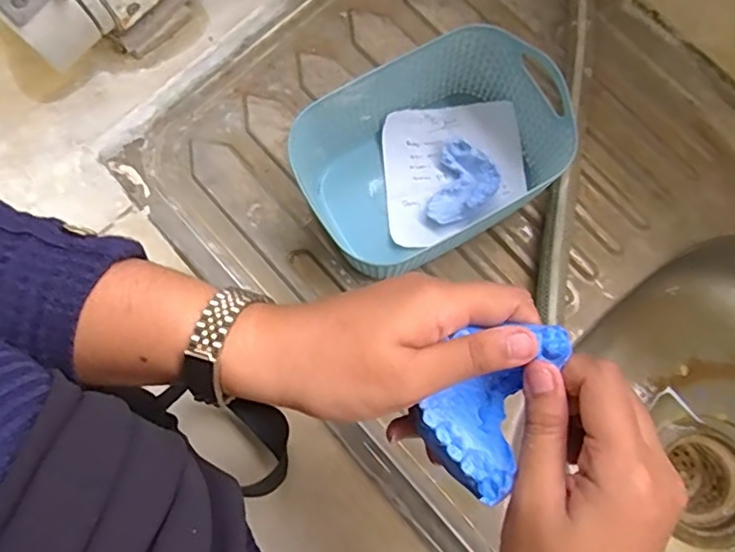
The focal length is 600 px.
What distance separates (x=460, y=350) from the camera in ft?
0.80

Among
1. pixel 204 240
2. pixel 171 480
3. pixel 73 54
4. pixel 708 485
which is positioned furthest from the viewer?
pixel 708 485

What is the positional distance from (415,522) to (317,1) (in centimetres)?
39.7

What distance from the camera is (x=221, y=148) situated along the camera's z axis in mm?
466

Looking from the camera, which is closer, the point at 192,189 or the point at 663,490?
the point at 663,490

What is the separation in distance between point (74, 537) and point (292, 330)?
10.7 centimetres

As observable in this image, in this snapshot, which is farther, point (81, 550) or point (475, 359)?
point (475, 359)

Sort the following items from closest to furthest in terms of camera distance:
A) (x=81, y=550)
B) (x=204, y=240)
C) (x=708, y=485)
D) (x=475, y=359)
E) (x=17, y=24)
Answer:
(x=81, y=550), (x=475, y=359), (x=17, y=24), (x=204, y=240), (x=708, y=485)

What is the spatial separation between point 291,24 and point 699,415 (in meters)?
0.48

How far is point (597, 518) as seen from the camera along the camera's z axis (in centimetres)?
21.7

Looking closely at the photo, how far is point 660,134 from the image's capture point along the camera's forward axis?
1.510ft

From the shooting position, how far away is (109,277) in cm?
25.7

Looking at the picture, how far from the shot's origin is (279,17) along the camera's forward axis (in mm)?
476

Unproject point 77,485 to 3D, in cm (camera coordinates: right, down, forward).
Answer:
(-9.0, 6.5, 18.7)

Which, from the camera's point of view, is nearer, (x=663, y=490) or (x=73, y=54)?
(x=663, y=490)

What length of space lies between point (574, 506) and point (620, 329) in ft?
1.12

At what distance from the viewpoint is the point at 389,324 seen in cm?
24.2

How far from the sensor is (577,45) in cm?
45.1

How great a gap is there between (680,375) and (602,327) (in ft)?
0.28

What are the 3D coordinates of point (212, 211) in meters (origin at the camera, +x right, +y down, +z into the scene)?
(-0.117, -0.049, 0.454)

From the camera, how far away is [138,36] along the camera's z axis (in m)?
0.46

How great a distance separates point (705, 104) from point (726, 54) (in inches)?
1.74

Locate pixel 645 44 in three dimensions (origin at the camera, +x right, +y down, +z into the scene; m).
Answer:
(0.217, -0.180, 0.471)
